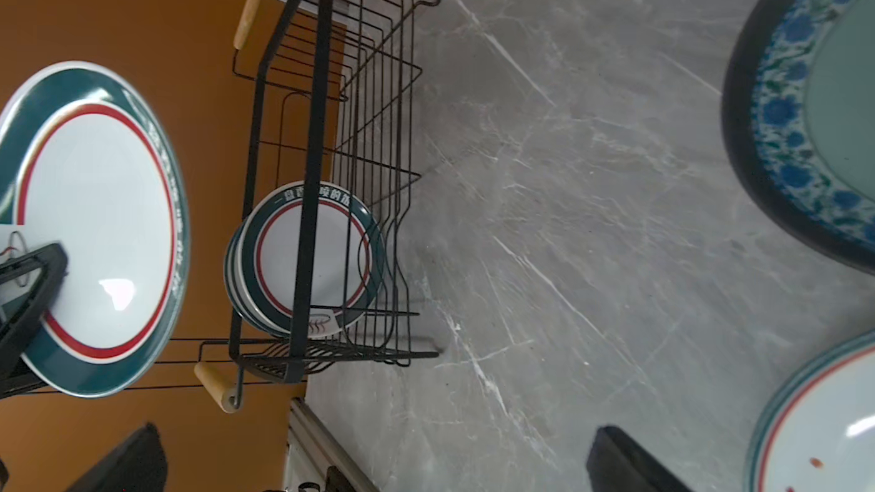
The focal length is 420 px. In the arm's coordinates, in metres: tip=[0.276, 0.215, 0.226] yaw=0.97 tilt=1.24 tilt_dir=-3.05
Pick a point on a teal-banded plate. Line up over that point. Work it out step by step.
Teal-banded plate: at (82, 184)
Spot straight below the gripper: (772, 408)
Gap right in the image ~ -0.205 m
Gap up in the image ~ 0.118 m
Image right, in the arm's axes = (cos(yaw), sin(yaw)) = (cos(0.97), sin(0.97)) = (0.565, 0.825)
Image up, in the arm's axes = (-sin(yaw), cos(yaw)) = (-0.825, 0.565)
Move = gap right * image right + gap up * image up = -0.205 * (0.565, 0.825) + 0.118 * (-0.825, 0.565) = (-0.213, -0.102) m
Goal = tip + move = (0.276, 0.215) + (-0.213, -0.102) = (0.063, 0.113) m
Length of the move = sqrt((-0.213)**2 + (-0.102)**2) = 0.236 m
Lined up before moving (within 0.02 m)? 0.236 >= 0.02, so no
